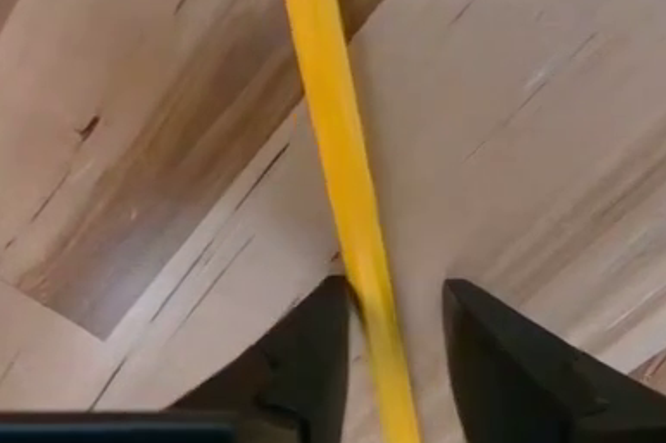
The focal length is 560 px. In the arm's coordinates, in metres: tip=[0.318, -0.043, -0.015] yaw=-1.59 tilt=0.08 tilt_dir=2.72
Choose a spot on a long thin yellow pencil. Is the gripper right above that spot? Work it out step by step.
Long thin yellow pencil: pixel (339, 176)
Spot straight below the gripper: (407, 305)
Offset right in the picture ≈ -0.012 m
Offset up in the picture ≈ 0.029 m
Picture right, in the arm's axes = (cos(yaw), sin(yaw)) = (cos(-1.59), sin(-1.59)) = (-0.019, -1.000)
Picture up, in the arm's axes = (-sin(yaw), cos(yaw)) = (1.000, -0.019)
Move = offset right × picture right + offset up × picture up = -0.012 × (-0.019, -1.000) + 0.029 × (1.000, -0.019) = (0.029, 0.011) m
Goal = tip + move = (0.318, -0.043) + (0.029, 0.011) = (0.347, -0.032) m
Distance to move = √(0.029² + 0.011²) = 0.031 m
Lined up (within 0.02 m)? 0.031 ≥ 0.02, so no
